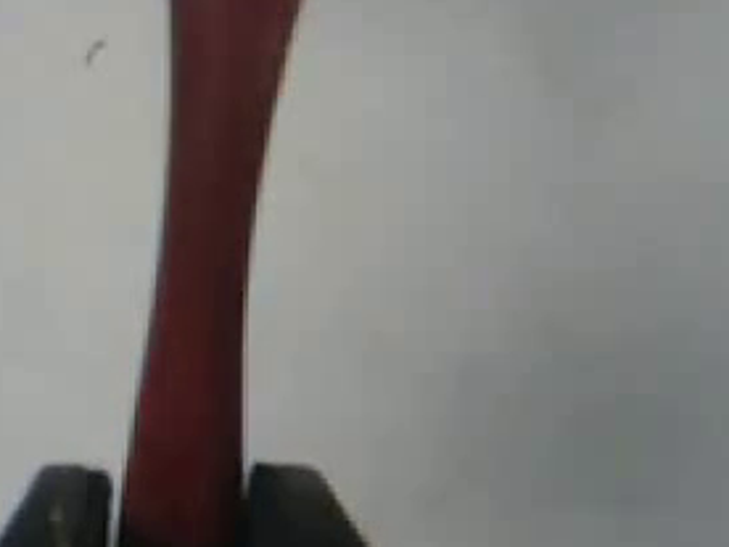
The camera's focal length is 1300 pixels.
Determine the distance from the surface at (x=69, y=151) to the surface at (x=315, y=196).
around 5.0 centimeters
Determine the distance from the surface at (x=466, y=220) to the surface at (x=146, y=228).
around 6.7 centimeters
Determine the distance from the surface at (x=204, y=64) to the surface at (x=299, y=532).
around 3.7 centimeters
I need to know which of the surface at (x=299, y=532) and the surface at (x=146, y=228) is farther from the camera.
the surface at (x=146, y=228)
